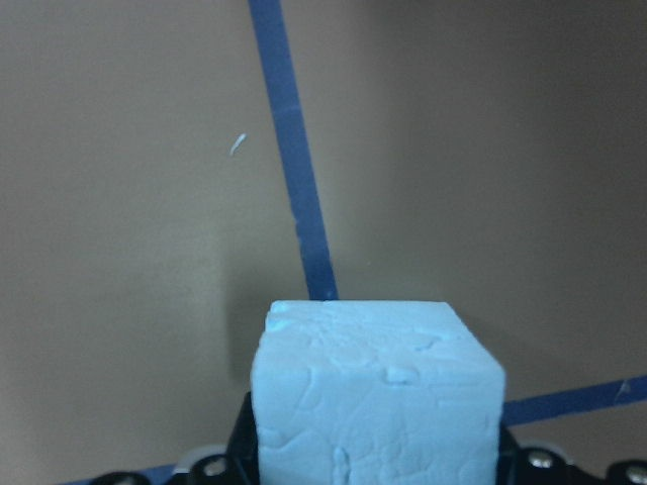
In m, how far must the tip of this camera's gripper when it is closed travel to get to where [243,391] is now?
0.044

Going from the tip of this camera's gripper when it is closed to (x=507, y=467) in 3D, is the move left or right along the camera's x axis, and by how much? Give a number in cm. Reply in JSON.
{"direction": "right", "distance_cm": 3.3}

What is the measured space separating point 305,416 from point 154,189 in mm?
93

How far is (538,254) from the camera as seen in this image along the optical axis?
6.47 inches

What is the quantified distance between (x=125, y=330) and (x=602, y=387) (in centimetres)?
17.4

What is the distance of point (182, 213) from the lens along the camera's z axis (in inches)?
6.34

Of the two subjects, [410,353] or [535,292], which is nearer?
[410,353]

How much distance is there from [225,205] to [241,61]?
4.8 cm

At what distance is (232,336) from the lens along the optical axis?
168mm

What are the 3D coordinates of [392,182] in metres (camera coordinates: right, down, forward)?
(0.023, -0.021, 0.160)

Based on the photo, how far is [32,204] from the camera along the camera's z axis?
16.0 centimetres

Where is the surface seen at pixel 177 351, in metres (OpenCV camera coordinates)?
(-0.054, 0.038, 0.169)

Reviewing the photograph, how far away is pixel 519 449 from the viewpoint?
0.115 meters

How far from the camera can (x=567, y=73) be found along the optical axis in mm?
155

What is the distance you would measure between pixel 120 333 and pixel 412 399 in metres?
0.109

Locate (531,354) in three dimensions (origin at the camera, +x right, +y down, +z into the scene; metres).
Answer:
(0.074, 0.040, 0.170)

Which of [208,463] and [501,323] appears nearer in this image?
[208,463]

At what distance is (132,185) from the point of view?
6.27 inches

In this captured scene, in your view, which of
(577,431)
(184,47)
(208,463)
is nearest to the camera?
(208,463)

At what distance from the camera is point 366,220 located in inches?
6.38

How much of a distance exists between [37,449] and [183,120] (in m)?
0.133

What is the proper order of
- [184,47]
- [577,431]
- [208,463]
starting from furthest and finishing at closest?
1. [577,431]
2. [184,47]
3. [208,463]

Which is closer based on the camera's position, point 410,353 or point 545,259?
point 410,353

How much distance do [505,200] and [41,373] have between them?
0.578ft

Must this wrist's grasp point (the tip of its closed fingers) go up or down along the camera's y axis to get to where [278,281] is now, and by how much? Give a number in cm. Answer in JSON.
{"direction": "up", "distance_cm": 4.4}

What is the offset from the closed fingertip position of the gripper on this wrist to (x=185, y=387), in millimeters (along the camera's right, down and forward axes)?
(-64, -5, 11)

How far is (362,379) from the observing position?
11.3 centimetres
